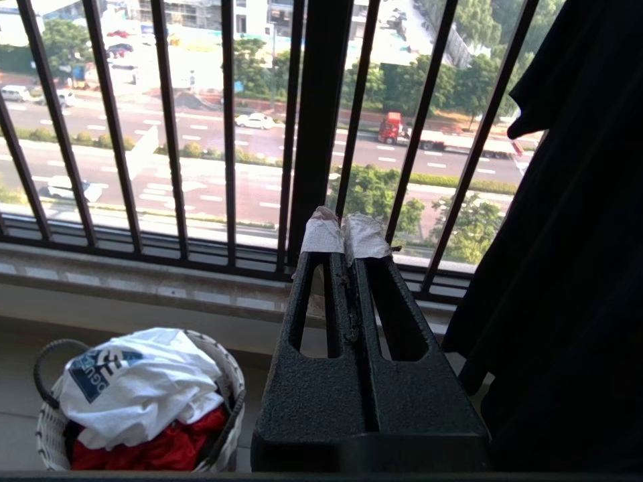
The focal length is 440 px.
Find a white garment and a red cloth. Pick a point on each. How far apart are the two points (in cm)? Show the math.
White garment: at (143, 381), depth ≈ 77.0 cm
Red cloth: at (155, 448), depth ≈ 75.0 cm
Gap in the image plane ≈ 11.4 cm
Depth gap = 77.0 − 75.0 = 2.0 cm
Straight-line distance = √(gap in the image plane² + depth gap²) = √(11.4² + 2.0²) = 11.6 cm
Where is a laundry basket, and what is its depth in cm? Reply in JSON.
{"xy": [229, 389], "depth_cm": 90.7}
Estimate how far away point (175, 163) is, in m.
0.985
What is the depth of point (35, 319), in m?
1.280
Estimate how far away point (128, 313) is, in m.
1.210
